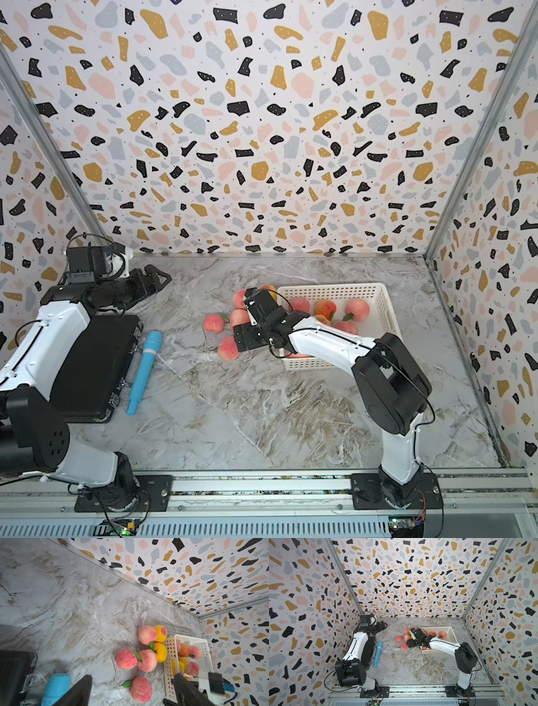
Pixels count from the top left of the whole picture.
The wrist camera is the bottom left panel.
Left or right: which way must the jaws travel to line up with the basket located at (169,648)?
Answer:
right
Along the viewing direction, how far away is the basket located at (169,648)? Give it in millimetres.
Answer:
408 millimeters
